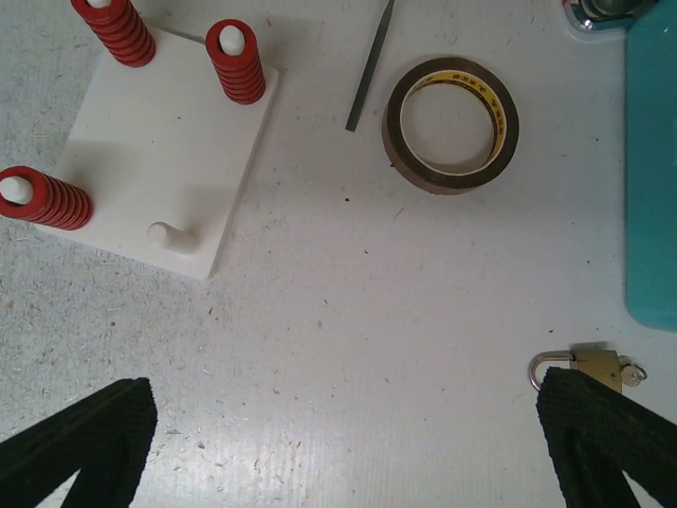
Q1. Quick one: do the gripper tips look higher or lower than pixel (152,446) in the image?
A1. In the image, the gripper tips appear higher than pixel (152,446).

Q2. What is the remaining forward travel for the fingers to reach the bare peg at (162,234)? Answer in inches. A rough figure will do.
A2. Estimated 5 inches.

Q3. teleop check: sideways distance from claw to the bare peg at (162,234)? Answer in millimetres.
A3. Maybe 97 millimetres to the left.

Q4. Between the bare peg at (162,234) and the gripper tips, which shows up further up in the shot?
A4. The bare peg at (162,234) is further up in the shot.

